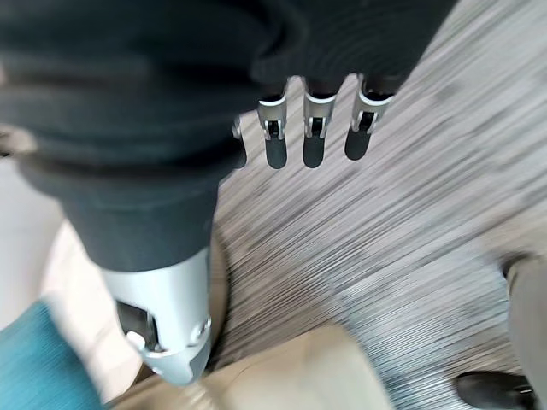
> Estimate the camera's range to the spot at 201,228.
2.7 inches
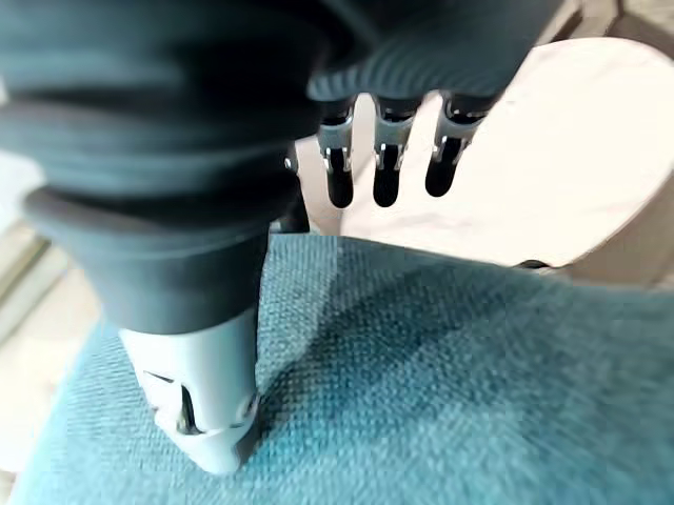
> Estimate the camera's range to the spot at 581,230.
16.4 inches
